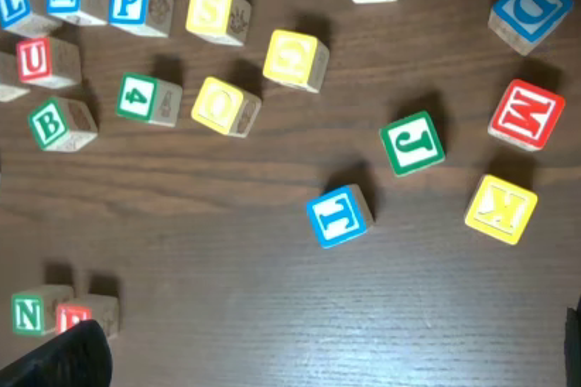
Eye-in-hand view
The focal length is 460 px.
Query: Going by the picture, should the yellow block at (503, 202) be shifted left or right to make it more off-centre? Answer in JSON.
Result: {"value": "right"}
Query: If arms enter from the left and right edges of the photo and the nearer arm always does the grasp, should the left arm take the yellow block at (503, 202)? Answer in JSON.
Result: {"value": "no"}
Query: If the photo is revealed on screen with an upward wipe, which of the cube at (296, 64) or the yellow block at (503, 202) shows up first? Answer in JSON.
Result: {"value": "the yellow block"}
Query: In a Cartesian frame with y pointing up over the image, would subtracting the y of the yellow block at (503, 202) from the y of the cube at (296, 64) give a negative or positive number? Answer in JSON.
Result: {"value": "positive"}
